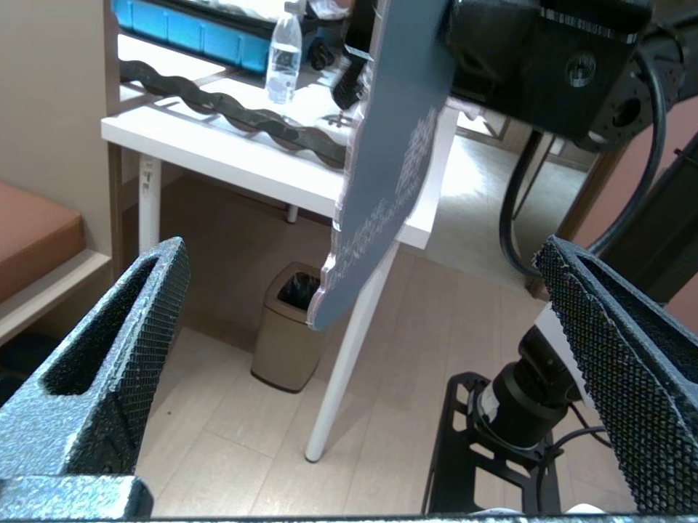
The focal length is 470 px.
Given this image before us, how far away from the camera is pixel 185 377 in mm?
1245

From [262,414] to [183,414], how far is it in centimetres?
20.0

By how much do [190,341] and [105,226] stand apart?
54.7cm

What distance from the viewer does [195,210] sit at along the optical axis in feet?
6.294

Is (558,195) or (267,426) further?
(558,195)

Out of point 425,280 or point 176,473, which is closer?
point 176,473

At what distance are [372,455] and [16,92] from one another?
3.665 feet

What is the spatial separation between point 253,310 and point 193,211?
63.1 cm

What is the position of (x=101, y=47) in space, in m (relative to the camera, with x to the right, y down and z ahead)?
(-0.393, -0.339, 0.722)

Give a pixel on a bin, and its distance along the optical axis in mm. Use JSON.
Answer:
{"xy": [290, 330], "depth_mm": 1183}

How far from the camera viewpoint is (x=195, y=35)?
44.21 inches

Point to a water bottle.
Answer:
(284, 54)

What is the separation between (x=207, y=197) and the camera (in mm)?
2032

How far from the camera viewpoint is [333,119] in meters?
0.892

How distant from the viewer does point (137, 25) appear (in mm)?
1151

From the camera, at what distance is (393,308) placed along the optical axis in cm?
173.6

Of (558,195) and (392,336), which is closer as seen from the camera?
(392,336)

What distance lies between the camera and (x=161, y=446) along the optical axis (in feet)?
3.515

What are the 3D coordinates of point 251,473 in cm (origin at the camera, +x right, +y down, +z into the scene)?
(-23.2, 50.3, 107.8)
